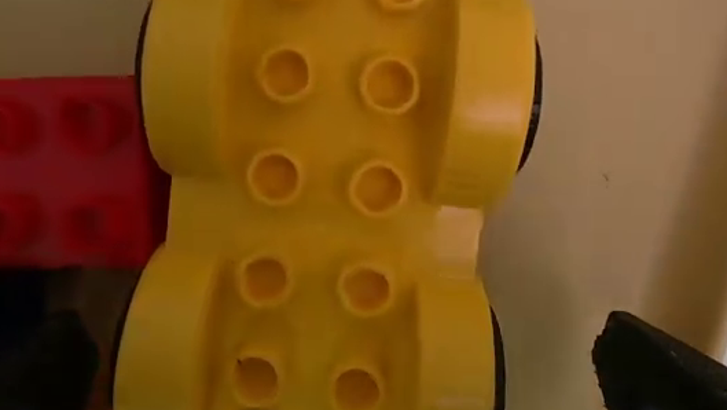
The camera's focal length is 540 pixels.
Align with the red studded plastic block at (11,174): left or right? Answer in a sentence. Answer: To center on the red studded plastic block at (11,174), the arm must translate left.
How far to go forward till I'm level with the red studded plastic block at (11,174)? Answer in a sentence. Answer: The forward distance from the fingertips along the tool axis to the red studded plastic block at (11,174) is 0.006m.
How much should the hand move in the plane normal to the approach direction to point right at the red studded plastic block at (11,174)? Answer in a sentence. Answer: The sideways and vertical offset from the gripper's axis to the red studded plastic block at (11,174) is 0.053m left and 0.031m up.
